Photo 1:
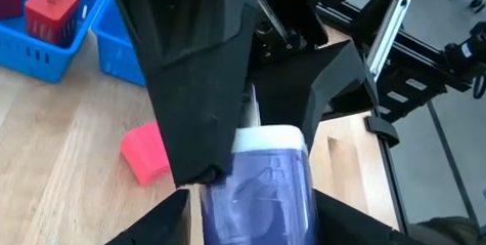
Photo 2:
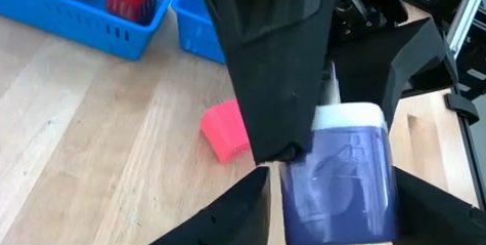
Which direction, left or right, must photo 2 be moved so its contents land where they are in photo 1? Left.
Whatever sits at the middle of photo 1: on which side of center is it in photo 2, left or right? Right.
